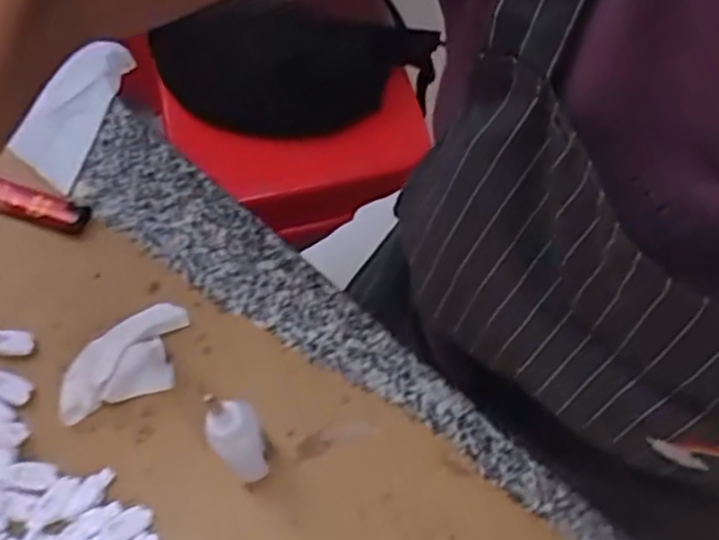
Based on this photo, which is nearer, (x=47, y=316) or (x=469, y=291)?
(x=469, y=291)

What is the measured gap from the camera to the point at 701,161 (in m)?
0.21

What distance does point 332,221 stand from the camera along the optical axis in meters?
0.80

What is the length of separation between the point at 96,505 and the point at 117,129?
0.24 m

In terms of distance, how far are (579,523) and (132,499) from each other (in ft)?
0.71

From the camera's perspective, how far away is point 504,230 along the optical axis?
28.2 cm

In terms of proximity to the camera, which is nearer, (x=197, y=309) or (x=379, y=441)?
(x=379, y=441)

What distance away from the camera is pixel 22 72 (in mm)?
295

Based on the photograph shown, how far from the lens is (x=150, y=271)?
419mm

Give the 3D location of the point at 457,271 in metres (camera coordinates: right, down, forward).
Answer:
(0.042, 0.001, 0.310)

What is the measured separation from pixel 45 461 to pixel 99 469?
28 millimetres

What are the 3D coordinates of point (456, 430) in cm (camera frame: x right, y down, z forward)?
(5.0, 8.2, 36.7)

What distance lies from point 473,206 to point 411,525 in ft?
0.52

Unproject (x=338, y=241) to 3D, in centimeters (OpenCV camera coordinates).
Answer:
(-1.7, -2.3, 58.0)

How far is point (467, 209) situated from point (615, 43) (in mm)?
91

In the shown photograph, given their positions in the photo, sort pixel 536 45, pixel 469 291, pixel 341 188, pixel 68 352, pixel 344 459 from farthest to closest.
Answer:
pixel 341 188, pixel 68 352, pixel 344 459, pixel 469 291, pixel 536 45

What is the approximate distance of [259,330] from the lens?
0.40 metres

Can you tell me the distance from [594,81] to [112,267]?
11.76 inches

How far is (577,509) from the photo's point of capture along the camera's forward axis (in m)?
0.35

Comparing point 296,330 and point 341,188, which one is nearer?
point 296,330

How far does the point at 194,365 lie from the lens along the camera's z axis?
0.38 metres

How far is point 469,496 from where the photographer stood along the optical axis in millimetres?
350

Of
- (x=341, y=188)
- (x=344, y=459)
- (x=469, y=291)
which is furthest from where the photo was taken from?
(x=341, y=188)
